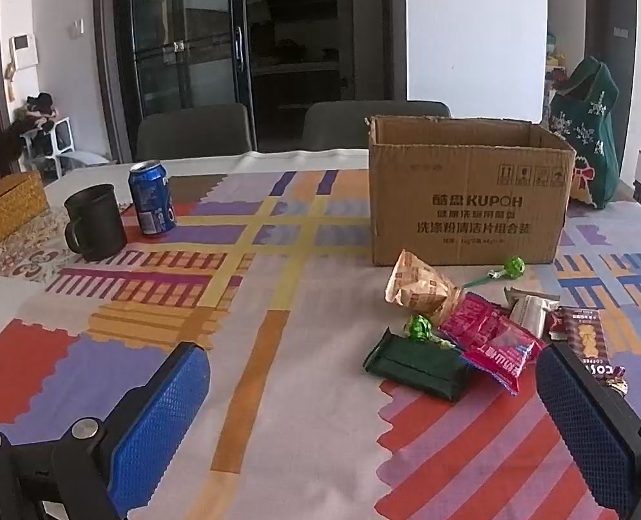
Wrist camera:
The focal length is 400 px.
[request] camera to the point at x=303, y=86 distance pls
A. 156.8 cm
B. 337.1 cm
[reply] B
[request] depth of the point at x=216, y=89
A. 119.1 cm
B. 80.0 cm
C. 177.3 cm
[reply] C
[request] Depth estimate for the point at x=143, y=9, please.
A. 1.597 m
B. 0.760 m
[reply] A
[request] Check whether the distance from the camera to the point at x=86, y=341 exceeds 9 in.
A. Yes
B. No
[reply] A
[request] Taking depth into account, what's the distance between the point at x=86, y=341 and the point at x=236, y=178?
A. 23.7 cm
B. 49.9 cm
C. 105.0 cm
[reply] B
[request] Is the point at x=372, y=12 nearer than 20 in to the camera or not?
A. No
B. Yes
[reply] A
